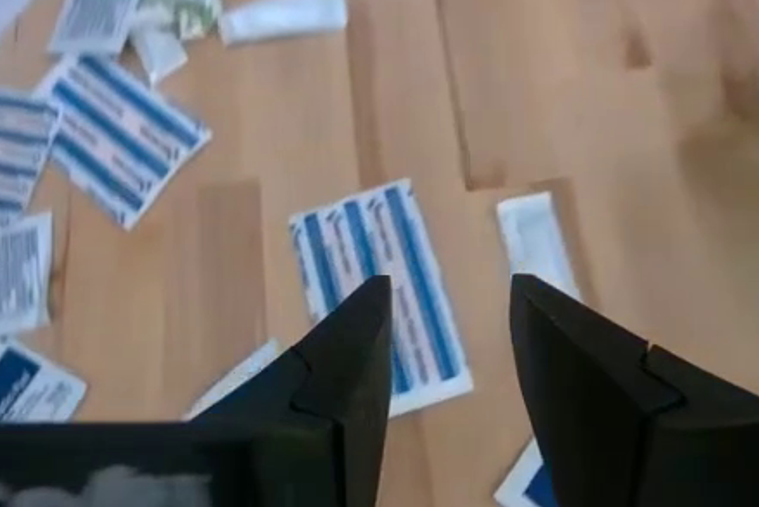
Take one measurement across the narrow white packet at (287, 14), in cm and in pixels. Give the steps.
Real size ≈ 6.1 cm
Edges: (218, 24), (347, 7)
Size in pixels = √((347 − 218)² + (24 − 7)²) = 130 px
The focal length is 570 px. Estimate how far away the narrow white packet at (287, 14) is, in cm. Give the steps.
Depth = focal length × real size ÷ size in pixels = 570 × 6.1 ÷ 130 = 26.7 cm
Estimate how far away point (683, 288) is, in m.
0.212
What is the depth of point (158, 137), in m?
0.251
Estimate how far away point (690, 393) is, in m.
0.065
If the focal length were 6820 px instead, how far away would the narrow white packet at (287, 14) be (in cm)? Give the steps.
Depth = focal length × real size ÷ size in pixels = 6820 × 6.1 ÷ 130 = 320.0 cm
